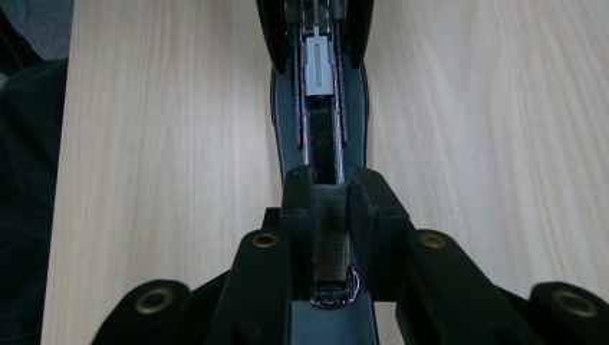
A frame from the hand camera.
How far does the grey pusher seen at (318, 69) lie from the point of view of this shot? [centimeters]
approx. 14.0 cm

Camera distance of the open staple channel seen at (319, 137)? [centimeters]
approx. 13.1 cm

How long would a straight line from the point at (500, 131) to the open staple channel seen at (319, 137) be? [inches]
approx. 4.3 in

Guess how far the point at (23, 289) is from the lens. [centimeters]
approx. 17.9 cm

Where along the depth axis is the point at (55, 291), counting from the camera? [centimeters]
approx. 17.0 cm

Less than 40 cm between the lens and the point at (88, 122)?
yes

